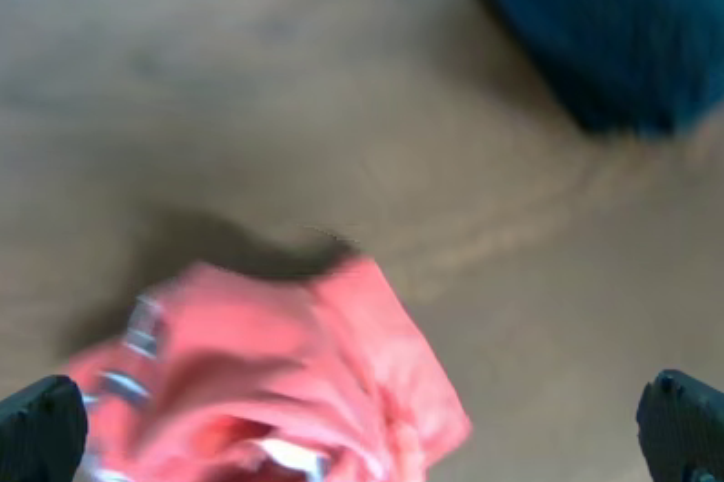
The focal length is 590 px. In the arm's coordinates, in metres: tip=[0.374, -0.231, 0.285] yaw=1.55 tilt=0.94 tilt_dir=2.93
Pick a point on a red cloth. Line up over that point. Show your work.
Red cloth: pixel (253, 361)
Spot straight below the gripper: (249, 459)
Error right in the image ≈ -0.004 m
Error up in the image ≈ 0.041 m
Image right, in the arm's axes = (cos(yaw), sin(yaw)) = (cos(1.55), sin(1.55)) = (0.021, 1.000)
Image up, in the arm's axes = (-sin(yaw), cos(yaw)) = (-1.000, 0.021)
Move = error right * image right + error up * image up = -0.004 * (0.021, 1.000) + 0.041 * (-1.000, 0.021) = (-0.041, -0.003) m
New position = tip + move = (0.374, -0.231) + (-0.041, -0.003) = (0.333, -0.234) m
Length of the move = sqrt((-0.041)^2 + (-0.003)^2) = 0.041 m
Lined up to begin with (within 0.02 m)? 0.041 >= 0.02, so no
